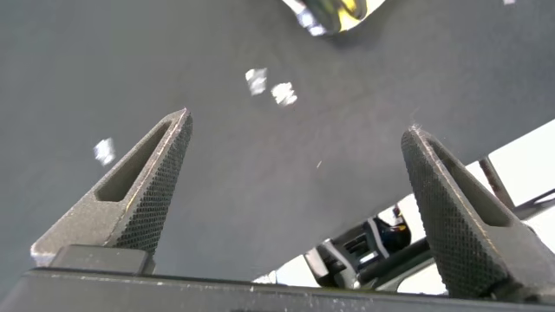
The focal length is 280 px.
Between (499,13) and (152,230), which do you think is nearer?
(152,230)

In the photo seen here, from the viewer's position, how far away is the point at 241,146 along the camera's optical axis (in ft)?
1.145

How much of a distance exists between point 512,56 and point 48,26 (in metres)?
0.588

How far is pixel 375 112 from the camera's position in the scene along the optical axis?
35.0 centimetres

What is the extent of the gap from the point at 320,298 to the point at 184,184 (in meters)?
0.322

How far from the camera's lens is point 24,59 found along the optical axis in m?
0.346

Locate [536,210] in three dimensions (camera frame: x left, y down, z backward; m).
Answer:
(-0.337, 0.071, -0.354)

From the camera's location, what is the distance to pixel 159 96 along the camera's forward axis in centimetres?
34.7

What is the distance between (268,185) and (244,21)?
20.7 cm

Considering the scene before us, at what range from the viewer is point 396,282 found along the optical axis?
1.155ft

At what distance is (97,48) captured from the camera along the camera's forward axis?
347 mm

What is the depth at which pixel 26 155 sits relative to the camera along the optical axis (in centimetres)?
34.5

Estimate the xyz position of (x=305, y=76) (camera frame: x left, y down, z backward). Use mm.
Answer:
(-42, -98, -350)

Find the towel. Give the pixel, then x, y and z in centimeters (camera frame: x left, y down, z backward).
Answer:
[338, 13], at (-6.8, -14.6, -28.7)

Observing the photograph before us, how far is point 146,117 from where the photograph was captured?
13.67 inches

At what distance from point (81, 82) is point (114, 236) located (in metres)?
0.361

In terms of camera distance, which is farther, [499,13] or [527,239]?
[499,13]
